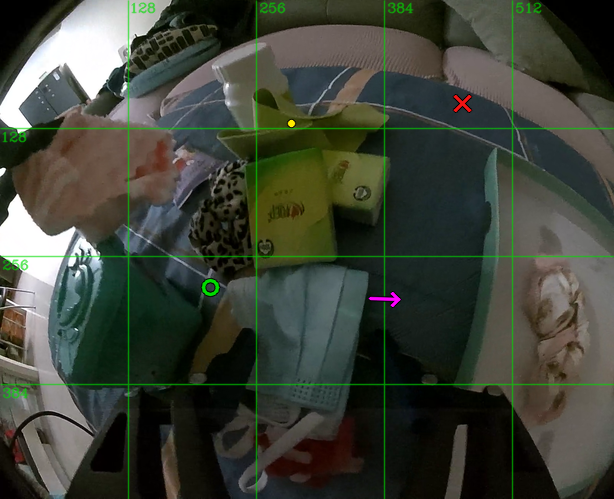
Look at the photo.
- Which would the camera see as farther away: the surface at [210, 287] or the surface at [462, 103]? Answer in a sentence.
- Of the surface at [210, 287] and the surface at [462, 103], the one with the larger depth is the surface at [462, 103].
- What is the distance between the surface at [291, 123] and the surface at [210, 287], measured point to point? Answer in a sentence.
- From the surface at [291, 123] to the surface at [210, 287] it is 12.8 centimeters.
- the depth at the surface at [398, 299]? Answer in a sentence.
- In this image, the depth of the surface at [398, 299] is roughly 12.5 centimeters.
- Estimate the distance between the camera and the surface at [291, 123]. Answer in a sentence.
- The camera's distance to the surface at [291, 123] comes out to 14.2 centimeters.
